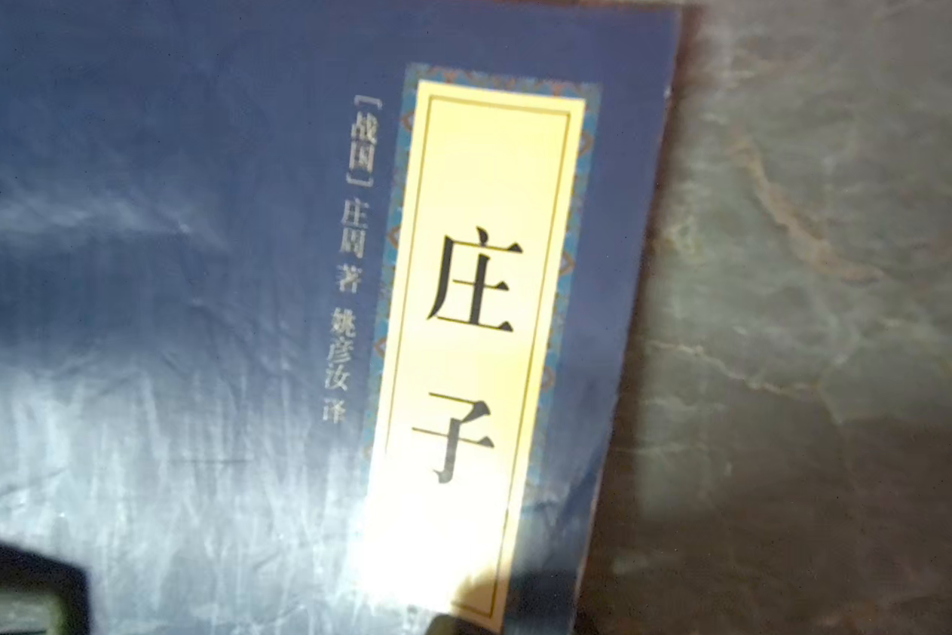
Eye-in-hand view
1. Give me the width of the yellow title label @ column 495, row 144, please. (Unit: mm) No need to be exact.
29 millimeters
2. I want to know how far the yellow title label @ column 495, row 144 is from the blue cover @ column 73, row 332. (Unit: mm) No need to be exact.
83 millimeters
